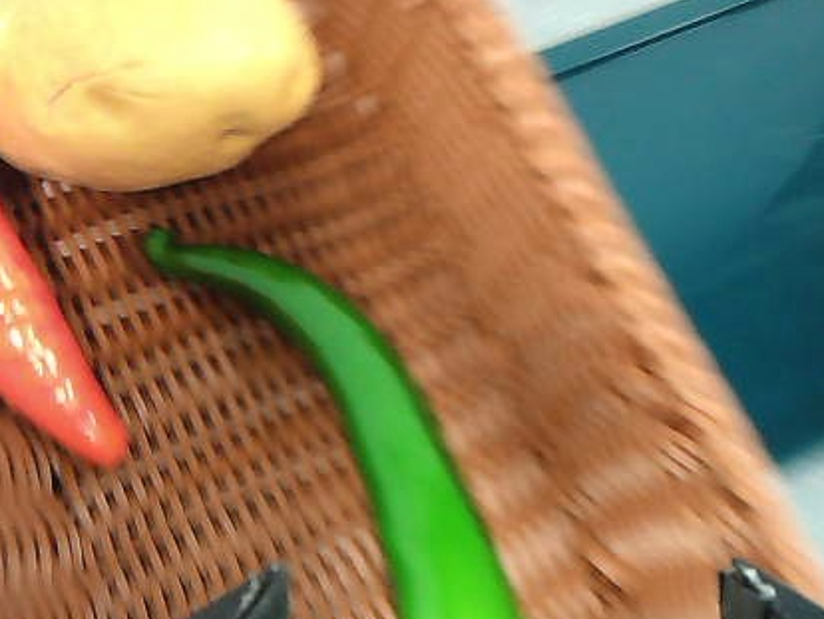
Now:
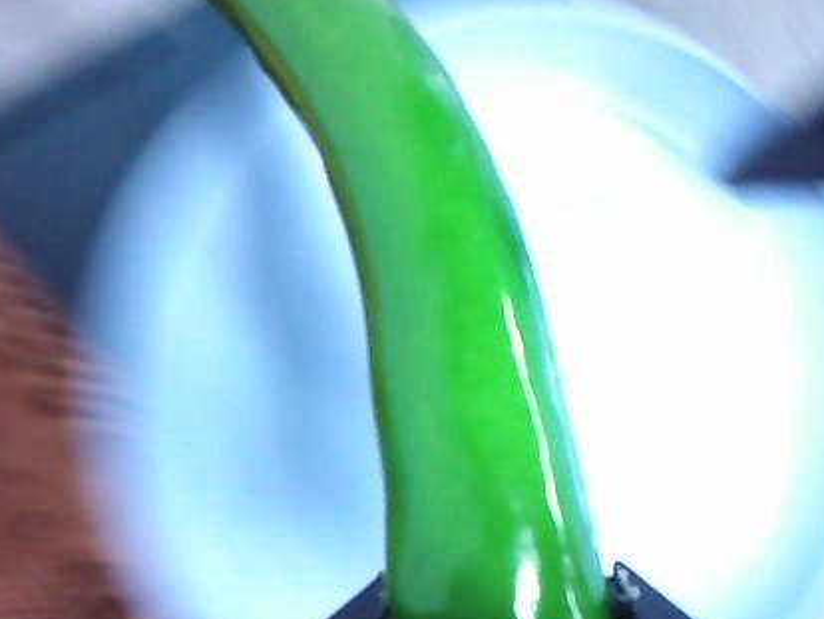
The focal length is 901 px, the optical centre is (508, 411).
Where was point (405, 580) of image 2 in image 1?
moved
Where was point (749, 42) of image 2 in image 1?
out of view
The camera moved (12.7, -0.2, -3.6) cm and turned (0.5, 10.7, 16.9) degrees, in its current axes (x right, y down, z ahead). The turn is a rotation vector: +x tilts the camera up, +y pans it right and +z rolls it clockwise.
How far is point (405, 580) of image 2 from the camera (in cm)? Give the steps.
In image 1: it moved, so can't triangulate
Depth by eye ≈ 10.7 cm
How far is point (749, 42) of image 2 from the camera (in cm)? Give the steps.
In image 1: out of view, so can't triangulate
Depth by eye ≈ 45.4 cm
